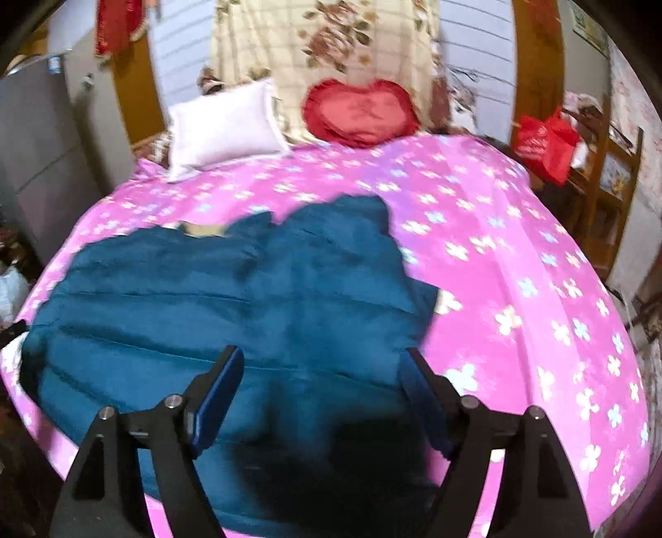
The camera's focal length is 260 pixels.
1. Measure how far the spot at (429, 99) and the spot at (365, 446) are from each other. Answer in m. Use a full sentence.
The straight-line distance between the spot at (429, 99) and the spot at (365, 446) is 1.03 meters.
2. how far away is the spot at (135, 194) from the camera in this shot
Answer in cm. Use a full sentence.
From the lens, the spot at (135, 194) is about 66 centimeters away.
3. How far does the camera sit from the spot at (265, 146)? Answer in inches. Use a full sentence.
The spot at (265, 146) has a depth from the camera of 28 inches.
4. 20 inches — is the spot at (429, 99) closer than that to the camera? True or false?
false
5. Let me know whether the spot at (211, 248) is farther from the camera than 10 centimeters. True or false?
true
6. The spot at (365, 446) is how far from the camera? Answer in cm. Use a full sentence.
From the viewpoint of this photo, the spot at (365, 446) is 11 centimeters away.
